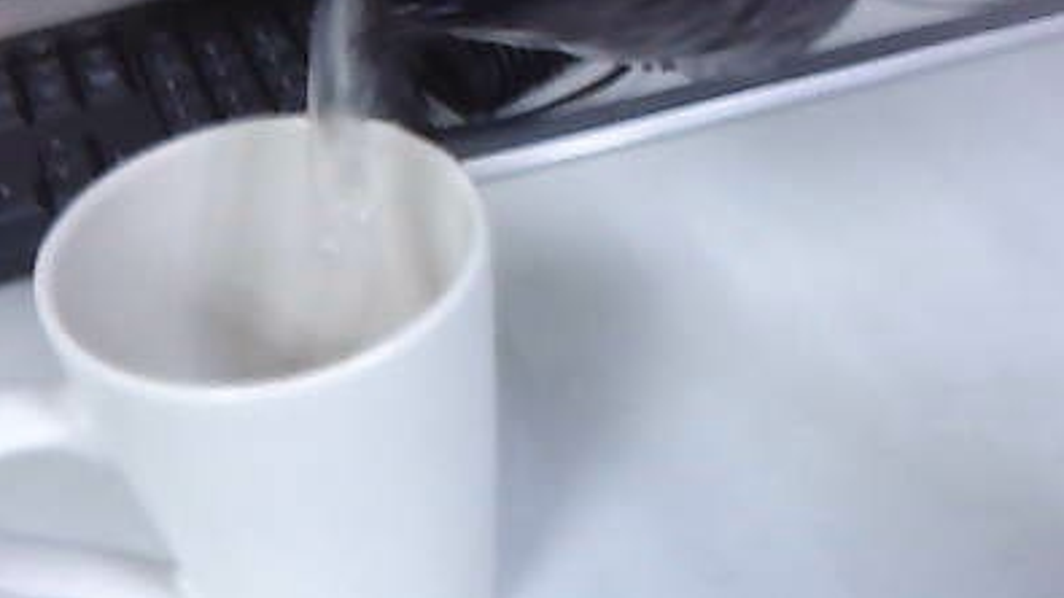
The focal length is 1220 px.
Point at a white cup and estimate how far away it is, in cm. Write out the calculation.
Position in the image: (316, 572)
Edge pixels: (35, 294), (493, 476)
Size in the image = √((493 - 35)² + (476 - 294)²) = 493 px
True size ≈ 9.7 cm
Depth = focal length · true size / size in the image = 1220 · 9.7 / 493 = 24.0 cm
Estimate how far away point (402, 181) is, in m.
0.26
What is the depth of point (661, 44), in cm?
22.8
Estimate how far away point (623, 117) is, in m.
0.46
